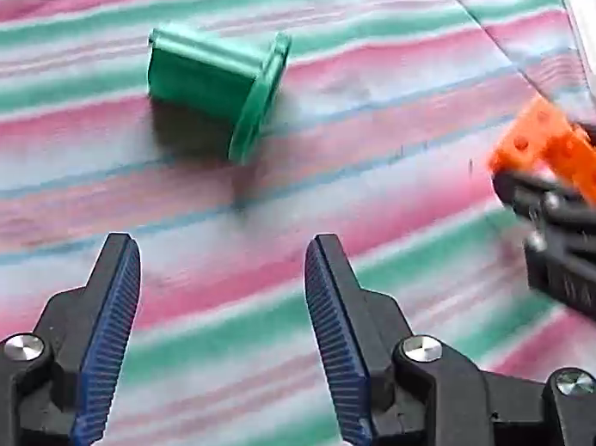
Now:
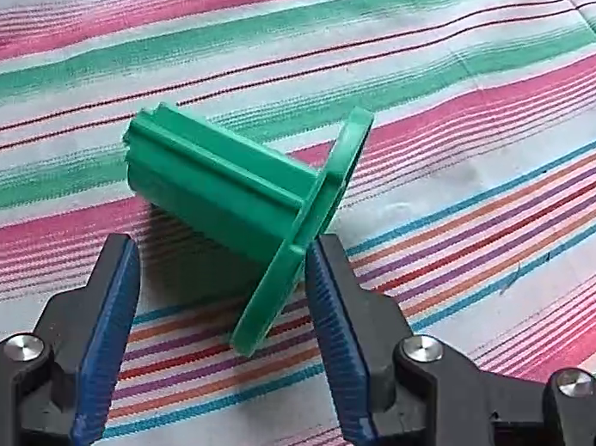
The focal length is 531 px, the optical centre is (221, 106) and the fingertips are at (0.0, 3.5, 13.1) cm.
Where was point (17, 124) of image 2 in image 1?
[54, 54]
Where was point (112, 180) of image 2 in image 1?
[125, 88]
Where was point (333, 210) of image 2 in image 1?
[277, 76]
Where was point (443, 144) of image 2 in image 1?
[346, 75]
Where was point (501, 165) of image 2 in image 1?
[389, 89]
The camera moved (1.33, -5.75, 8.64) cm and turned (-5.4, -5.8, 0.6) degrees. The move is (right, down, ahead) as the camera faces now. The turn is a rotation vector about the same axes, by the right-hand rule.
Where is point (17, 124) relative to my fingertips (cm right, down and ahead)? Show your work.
Same point in image 1: (54, 54)
Lens distortion: small
Without the rotation = (54, 54) rotated by (5.4, 5.8, -0.6) degrees = (109, 6)
Disparity in y = 6 − 124 = -118 px
Pixels from centre = 6 − 106 = -100 px
Depth = (focal length × move down − pixels from centre × move ahead) ÷ disparity = (531 × (-5.75) − (-100) × 8.64) ÷ (-118) = (-3053.25 − (-864)) ÷ (-118) = -2189.25 ÷ (-118) = 18.6 cm
Right of the camera ≈ -7.5 cm
Down from the camera ≈ 0.6 cm
Offset = (right, down, depth) − fingertips = (-7.5, 0.6, 18.6) − (0.0, 3.5, 13.1) = (-7.5, -2.9, 5.5) cm
Between the fingers? no
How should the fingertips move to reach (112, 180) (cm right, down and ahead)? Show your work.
Same point in image 1: (125, 88)
Lens distortion: small
Without the rotation = (125, 88) rotated by (5.4, 5.8, -0.6) degrees = (179, 39)
Disparity in y = 39 − 180 = -141 px
Pixels from centre = 39 − 106 = -67 px
Depth = (focal length × move down − pixels from centre × move ahead) ÷ disparity = (531 × (-5.75) − (-67) × 8.64) ÷ (-141) = (-3053.25 − (-578.88)) ÷ (-141) = -2474.37 ÷ (-141) = 17.5 cm
Right of the camera = (x − centre x) × depth ÷ focal length = (112 − 221) × 17.5 ÷ 531 = -3.6 cm
Down from the camera = (y − centre y) × depth ÷ focal length = (180 − 106) × 17.5 ÷ 531 = 2.4 cm
Offset = (right, down, depth) − fingertips = (-3.6, 2.4, 17.5) − (0.0, 3.5, 13.1) = (-3.6, -1.1, 4.4) cm
Between the fingers? no
